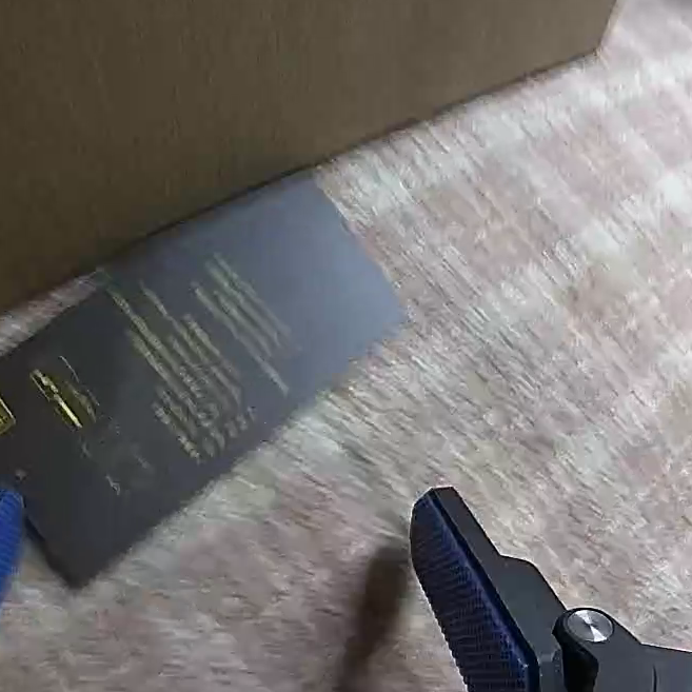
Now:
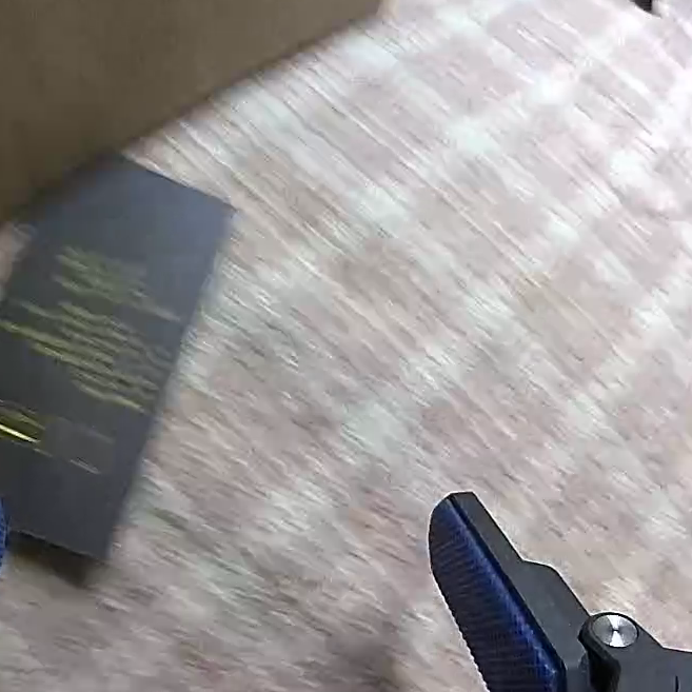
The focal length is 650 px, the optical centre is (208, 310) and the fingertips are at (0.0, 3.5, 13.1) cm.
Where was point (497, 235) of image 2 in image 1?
[691, 286]
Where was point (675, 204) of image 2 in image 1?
out of view
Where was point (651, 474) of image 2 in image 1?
out of view
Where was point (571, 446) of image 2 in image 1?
out of view
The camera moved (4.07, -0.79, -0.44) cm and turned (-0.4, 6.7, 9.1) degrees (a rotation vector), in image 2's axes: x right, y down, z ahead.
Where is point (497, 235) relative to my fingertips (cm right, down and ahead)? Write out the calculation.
Same point in image 1: (691, 286)
Lens distortion: too large to triangulate
Depth by eye ~ 18.3 cm
Right of the camera ~ 8.8 cm
Down from the camera ~ -2.3 cm
From the fingertips = (right, down, depth) - fingertips = (8.8, -2.3, 18.3) - (0.0, 3.5, 13.1) = (8.8, -5.8, 5.2) cm
Between the fingers? no
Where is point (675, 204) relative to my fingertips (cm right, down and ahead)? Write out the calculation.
Same point in image 1: out of view, so can't triangulate
Depth by eye ~ 20.0 cm
Right of the camera ~ 18.0 cm
Down from the camera ~ -4.1 cm
From the fingertips = (right, down, depth) - fingertips = (18.0, -4.1, 20.0) - (0.0, 3.5, 13.1) = (18.0, -7.6, 6.9) cm
Between the fingers? no
